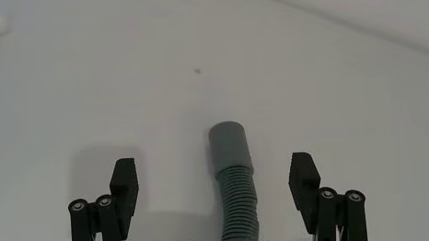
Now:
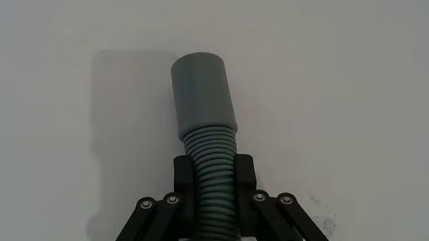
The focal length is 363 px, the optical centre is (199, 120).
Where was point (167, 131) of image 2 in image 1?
[210, 173]
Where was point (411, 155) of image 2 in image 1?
[375, 205]
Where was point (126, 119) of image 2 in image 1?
[183, 162]
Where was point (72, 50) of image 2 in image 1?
[147, 113]
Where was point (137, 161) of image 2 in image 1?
[190, 190]
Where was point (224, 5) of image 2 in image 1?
[250, 95]
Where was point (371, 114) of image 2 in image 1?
[348, 176]
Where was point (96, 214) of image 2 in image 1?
[162, 221]
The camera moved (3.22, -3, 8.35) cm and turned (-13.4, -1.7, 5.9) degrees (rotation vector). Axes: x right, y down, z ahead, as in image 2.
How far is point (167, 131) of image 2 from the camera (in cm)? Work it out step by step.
In image 1: (210, 173)
Lens distortion: small
With the camera's turn undone = (210, 173) rotated by (13.4, 1.7, -5.9) degrees = (222, 86)
Parallax in x = 222 − 167 = 55 px
Pixels from centre = 222 − 199 = 23 px
Depth = (focal length × move right − pixels from centre × move ahead) ÷ parallax = (363 × 3.22 − 23 × 8.35) ÷ 55 = (1168.86 − 192.05) ÷ 55 = 976.81 ÷ 55 = 17.8 cm
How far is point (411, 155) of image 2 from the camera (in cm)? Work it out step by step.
In image 1: (375, 205)
Lens distortion: small
With the camera's turn undone = (375, 205) rotated by (13.4, 1.7, -5.9) degrees = (388, 101)
Parallax in y = 101 − 155 = -54 px
Pixels from centre = 101 − 120 = -19 px
Depth = (focal length × move down − pixels from centre × move ahead) ÷ parallax = (363 × (-3) − (-19) × 8.35) ÷ (-54) = (-1089 − (-158.65)) ÷ (-54) = -930.35 ÷ (-54) = 17.2 cm
